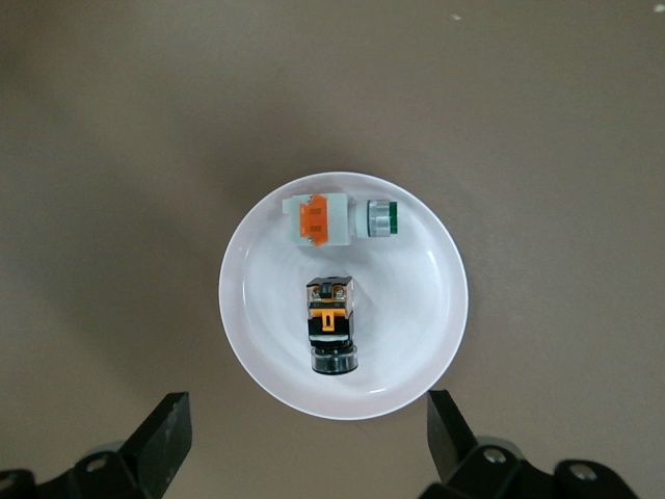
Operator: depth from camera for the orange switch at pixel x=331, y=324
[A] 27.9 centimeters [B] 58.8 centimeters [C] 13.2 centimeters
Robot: A
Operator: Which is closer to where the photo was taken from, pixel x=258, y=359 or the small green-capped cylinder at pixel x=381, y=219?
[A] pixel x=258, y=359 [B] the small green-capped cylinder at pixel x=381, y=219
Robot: B
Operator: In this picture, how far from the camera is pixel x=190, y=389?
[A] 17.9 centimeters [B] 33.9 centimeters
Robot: B
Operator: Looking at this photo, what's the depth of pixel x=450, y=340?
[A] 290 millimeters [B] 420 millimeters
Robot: A
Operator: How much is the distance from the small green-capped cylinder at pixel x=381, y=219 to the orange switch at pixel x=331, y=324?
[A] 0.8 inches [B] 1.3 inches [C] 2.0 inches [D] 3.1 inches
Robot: D
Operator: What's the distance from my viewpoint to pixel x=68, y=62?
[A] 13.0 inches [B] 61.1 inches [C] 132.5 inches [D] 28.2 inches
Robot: A
